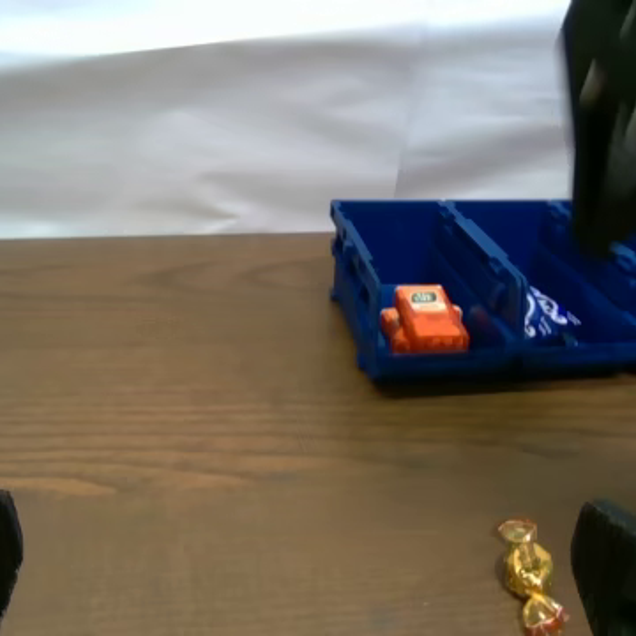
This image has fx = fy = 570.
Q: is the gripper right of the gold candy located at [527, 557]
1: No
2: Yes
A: 1
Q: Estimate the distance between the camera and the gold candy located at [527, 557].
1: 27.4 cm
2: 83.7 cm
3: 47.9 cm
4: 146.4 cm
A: 1
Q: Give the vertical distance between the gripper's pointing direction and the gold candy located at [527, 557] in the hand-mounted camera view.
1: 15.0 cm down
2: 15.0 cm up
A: 1
